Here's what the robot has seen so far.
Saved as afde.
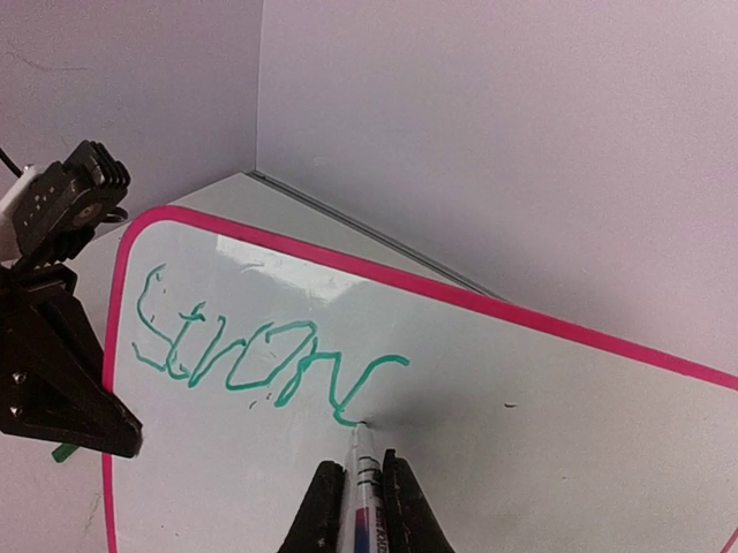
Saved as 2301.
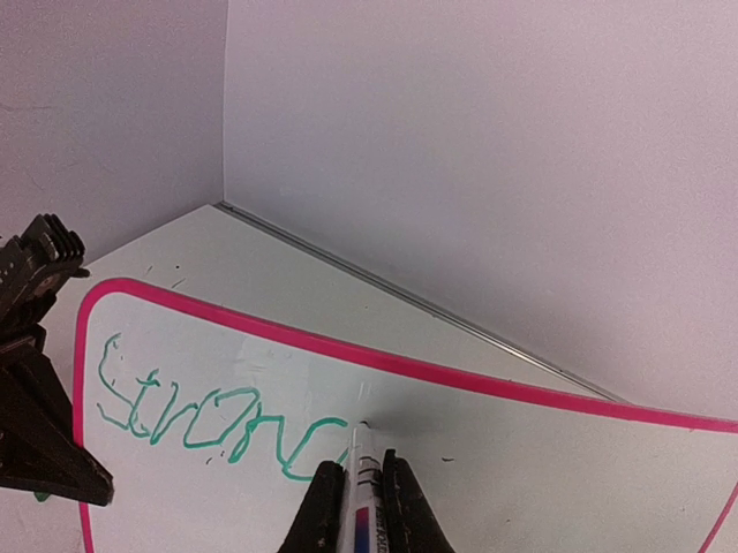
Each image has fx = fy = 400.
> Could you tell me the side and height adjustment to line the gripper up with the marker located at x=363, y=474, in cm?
0.2 to the left and 1.1 up
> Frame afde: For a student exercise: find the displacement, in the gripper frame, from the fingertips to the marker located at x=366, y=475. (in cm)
0.1 to the left, 1.2 up and 0.8 back
